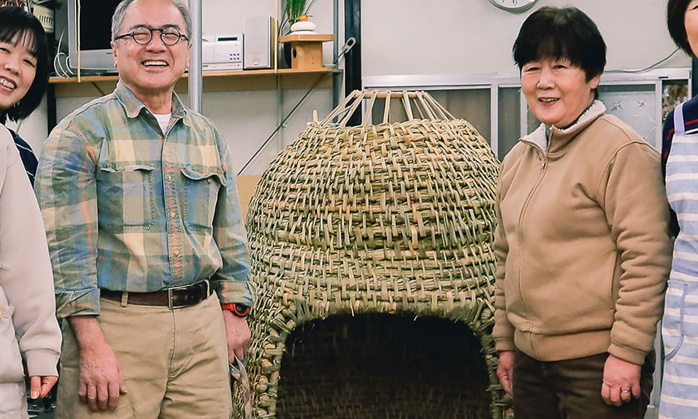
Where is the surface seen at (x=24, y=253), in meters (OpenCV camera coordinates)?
(-0.77, 0.10, 3.08)

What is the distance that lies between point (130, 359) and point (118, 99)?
69cm

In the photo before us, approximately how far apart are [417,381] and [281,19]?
20.5ft

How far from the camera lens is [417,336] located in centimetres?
480

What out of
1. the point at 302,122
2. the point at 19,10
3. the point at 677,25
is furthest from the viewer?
the point at 302,122

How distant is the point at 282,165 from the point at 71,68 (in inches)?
289

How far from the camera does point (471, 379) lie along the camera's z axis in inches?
186

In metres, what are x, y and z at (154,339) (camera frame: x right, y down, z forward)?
(-0.50, 0.34, 3.35)

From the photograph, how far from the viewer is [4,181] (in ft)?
10.1

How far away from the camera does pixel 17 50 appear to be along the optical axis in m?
3.71

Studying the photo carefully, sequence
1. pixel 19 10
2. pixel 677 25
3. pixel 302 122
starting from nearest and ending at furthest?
pixel 677 25 < pixel 19 10 < pixel 302 122

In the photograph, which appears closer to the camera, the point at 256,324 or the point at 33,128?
the point at 256,324

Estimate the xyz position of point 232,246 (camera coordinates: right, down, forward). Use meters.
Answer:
(-0.32, 0.10, 3.64)

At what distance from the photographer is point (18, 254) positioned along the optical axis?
121 inches

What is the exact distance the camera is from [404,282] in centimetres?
385

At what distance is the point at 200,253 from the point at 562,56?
104 cm

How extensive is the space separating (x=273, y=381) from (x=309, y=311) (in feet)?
0.75

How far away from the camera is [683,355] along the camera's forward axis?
3102 millimetres

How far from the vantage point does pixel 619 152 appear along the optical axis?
332cm

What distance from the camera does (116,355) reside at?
332 cm

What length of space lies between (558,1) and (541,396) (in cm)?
702

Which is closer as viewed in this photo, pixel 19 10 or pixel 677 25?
pixel 677 25
